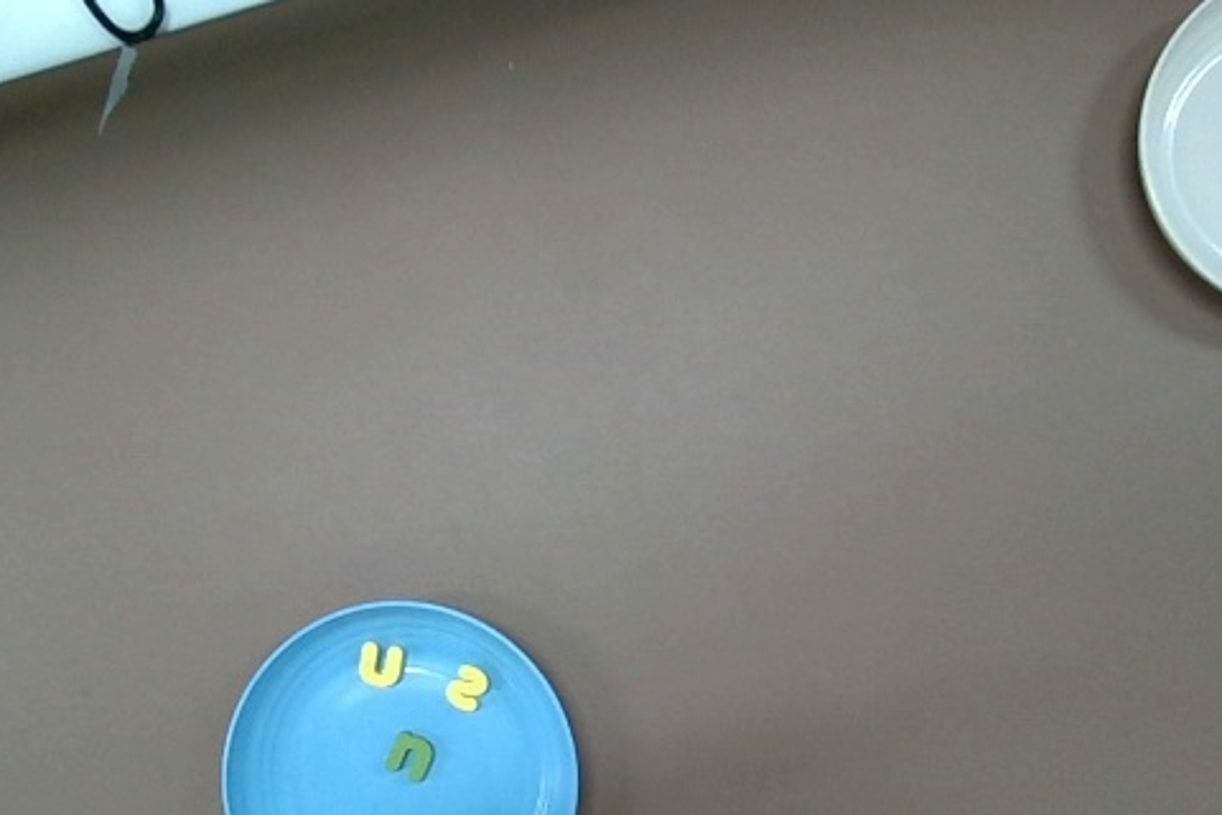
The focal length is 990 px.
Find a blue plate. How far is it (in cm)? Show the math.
Location: (398, 788)
Endpoints: (222, 780), (576, 780)
Apparent size = 576 - 222 = 354 px
Actual size ~ 19.9 cm
Depth = focal length * actual size / apparent size = 990 * 19.9 / 354 = 55.7 cm
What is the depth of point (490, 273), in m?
0.57
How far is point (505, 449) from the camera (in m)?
0.57
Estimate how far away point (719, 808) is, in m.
0.56
